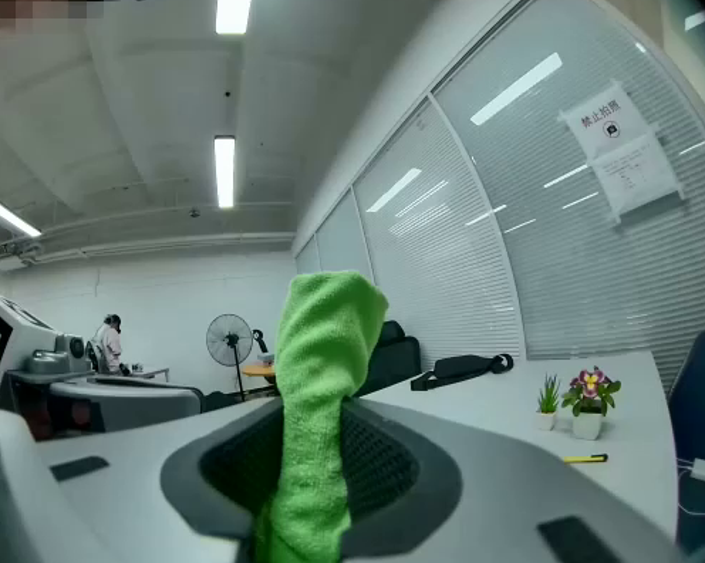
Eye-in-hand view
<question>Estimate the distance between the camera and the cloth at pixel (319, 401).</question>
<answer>approx. 0.09 m</answer>
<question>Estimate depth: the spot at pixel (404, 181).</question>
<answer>approx. 1.49 m</answer>
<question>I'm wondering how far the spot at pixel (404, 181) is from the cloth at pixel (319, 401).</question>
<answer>approx. 1.65 m</answer>
